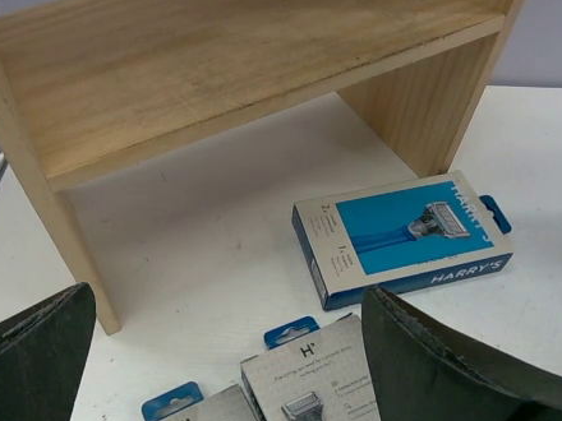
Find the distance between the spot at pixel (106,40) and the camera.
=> 38.4 centimetres
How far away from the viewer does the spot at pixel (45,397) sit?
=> 10.7 centimetres
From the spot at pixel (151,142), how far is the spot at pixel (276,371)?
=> 21.3 centimetres
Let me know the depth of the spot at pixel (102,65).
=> 36.3 centimetres
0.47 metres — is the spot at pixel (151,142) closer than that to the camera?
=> Yep
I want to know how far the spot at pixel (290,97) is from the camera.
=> 35.6 centimetres
